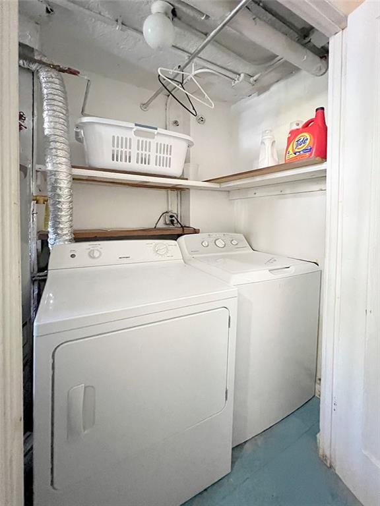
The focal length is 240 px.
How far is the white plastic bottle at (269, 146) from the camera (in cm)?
177.7
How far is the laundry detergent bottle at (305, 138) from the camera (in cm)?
138.3
